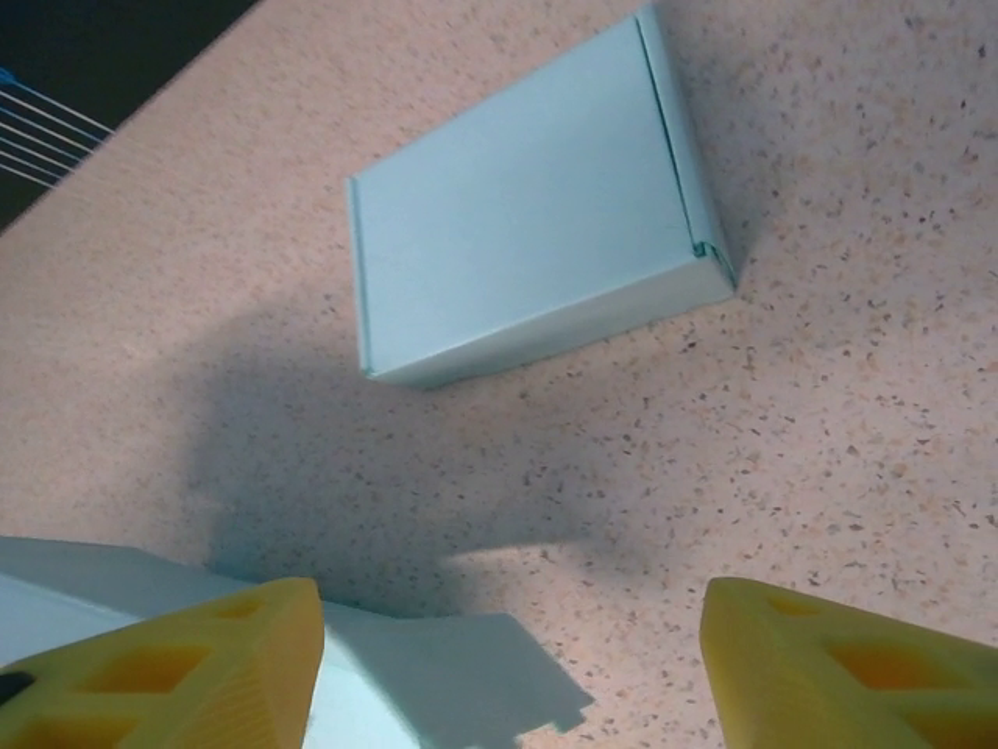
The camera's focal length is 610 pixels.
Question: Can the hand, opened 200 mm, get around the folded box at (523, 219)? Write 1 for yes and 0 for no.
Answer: 1

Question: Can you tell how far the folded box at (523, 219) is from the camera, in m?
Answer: 0.232 m

